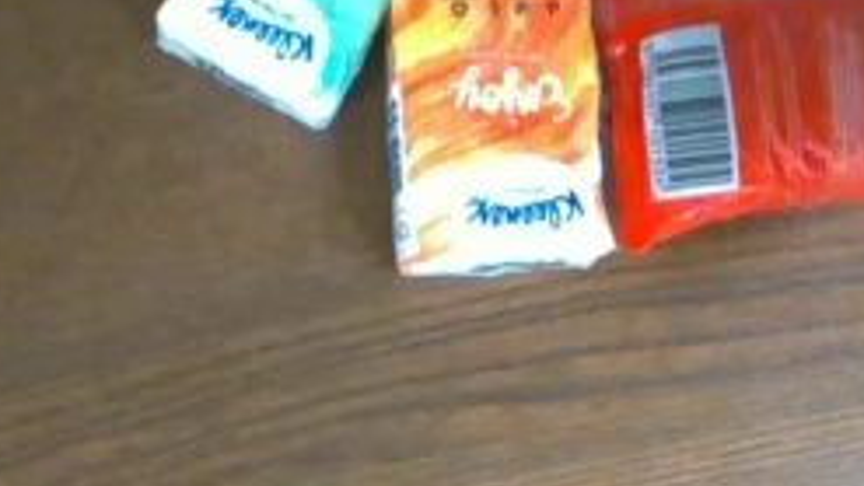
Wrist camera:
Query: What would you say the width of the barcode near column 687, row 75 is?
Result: Approx. 0.021 meters.
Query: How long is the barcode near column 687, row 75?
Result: Approx. 0.042 meters.
